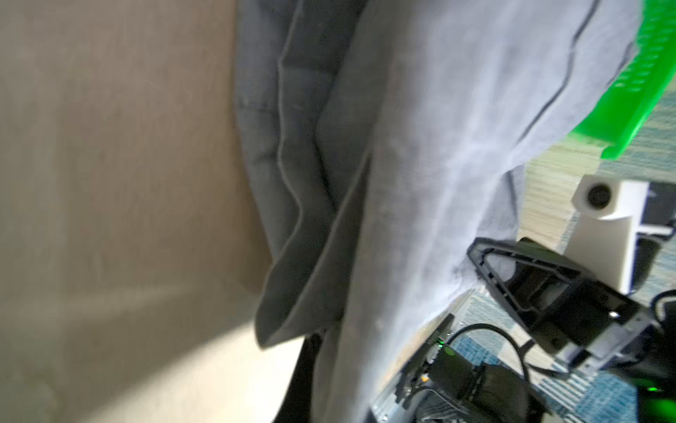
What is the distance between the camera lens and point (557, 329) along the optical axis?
18.7 centimetres

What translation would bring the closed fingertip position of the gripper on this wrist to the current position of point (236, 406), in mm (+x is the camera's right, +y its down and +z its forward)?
(-41, 39, 18)

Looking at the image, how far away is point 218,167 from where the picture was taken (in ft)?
0.219

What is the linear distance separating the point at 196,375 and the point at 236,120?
8.9 centimetres

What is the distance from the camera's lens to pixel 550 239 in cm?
52.3

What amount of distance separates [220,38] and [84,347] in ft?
0.265

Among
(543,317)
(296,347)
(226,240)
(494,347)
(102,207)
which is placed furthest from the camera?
(494,347)

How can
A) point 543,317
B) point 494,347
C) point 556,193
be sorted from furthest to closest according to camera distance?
point 494,347, point 556,193, point 543,317

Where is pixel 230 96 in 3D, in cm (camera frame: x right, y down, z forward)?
(-2.4, -2.6, 6.1)

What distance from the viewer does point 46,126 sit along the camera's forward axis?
1.71 inches

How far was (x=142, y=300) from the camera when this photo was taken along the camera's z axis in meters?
0.067

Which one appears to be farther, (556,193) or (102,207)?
(556,193)

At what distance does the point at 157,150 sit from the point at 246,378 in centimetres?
10.4

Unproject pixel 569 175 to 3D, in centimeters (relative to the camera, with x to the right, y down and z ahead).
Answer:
(51.2, -5.6, 49.2)

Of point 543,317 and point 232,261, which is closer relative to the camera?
point 232,261

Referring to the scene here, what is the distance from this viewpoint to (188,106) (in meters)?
0.056

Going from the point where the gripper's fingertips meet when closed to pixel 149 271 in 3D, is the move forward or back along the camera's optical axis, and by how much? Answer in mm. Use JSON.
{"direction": "back", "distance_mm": 29}

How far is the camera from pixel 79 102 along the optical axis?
4.5 cm

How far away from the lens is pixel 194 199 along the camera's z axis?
6.6 cm

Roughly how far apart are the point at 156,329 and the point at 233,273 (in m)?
0.026

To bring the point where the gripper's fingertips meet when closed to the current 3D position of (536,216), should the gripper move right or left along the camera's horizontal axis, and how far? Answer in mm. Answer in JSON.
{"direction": "right", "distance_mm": 483}

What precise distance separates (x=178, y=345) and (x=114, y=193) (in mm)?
54

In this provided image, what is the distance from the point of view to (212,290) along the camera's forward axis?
8.1 cm

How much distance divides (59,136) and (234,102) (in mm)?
34

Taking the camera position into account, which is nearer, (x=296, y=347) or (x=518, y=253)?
(x=296, y=347)

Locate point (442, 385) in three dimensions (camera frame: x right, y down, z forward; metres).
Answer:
(0.182, 0.261, 0.363)

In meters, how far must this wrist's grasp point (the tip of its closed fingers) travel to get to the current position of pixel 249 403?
0.062
